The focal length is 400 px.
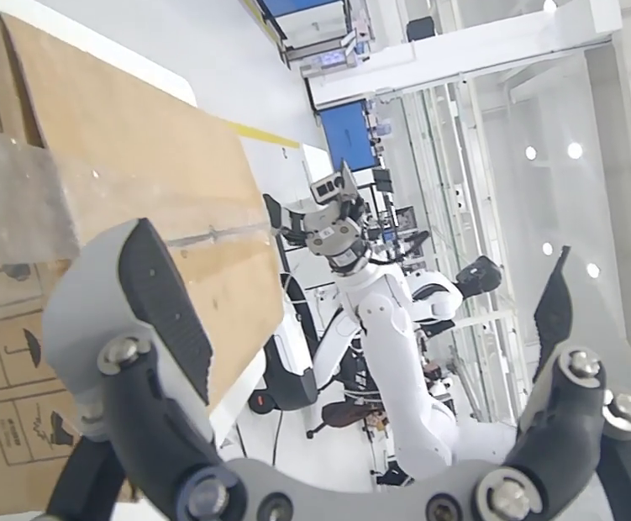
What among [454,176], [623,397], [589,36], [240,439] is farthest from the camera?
[454,176]

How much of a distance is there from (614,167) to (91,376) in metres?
8.356

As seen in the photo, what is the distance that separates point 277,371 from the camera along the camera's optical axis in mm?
2125

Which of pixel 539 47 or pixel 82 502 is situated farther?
pixel 539 47

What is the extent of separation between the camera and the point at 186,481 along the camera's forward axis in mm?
71

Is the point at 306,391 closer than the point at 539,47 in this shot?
Yes

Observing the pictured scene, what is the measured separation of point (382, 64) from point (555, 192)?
3.918 m

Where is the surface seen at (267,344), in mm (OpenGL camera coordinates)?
(-237, -424, -2116)

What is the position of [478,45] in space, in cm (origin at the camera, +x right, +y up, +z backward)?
(267.1, 354.7, -610.3)

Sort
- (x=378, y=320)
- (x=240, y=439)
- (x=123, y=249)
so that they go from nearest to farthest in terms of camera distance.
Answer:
(x=123, y=249)
(x=378, y=320)
(x=240, y=439)

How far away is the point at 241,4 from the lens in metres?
3.698

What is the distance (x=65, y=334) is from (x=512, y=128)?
850.1 cm

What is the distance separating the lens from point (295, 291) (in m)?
2.363

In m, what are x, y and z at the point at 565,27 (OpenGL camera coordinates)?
(3.940, 3.708, -5.637)

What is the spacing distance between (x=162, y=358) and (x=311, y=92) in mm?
7252

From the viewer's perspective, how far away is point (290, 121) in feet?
16.101

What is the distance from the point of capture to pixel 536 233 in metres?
7.326

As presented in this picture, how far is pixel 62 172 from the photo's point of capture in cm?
18.9

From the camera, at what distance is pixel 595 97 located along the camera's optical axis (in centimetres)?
637.9

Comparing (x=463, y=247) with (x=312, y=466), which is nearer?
(x=312, y=466)

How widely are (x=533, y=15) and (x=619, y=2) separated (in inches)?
49.55

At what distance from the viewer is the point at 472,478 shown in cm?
6.3

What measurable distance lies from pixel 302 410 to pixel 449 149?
6.142m
